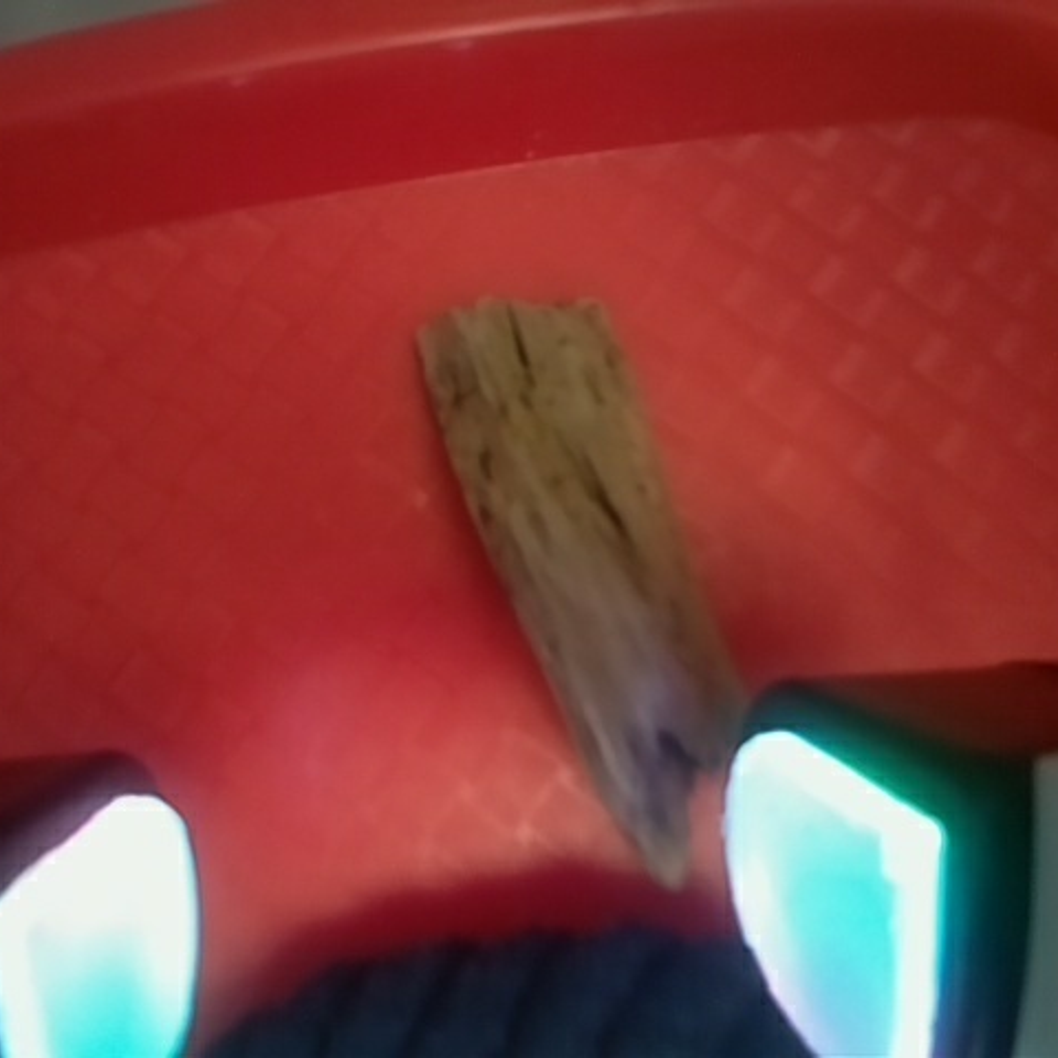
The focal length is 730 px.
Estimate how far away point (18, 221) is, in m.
0.087
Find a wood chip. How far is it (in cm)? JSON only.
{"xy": [567, 543], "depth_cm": 7.5}
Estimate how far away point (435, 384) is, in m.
0.083
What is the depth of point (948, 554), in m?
0.088
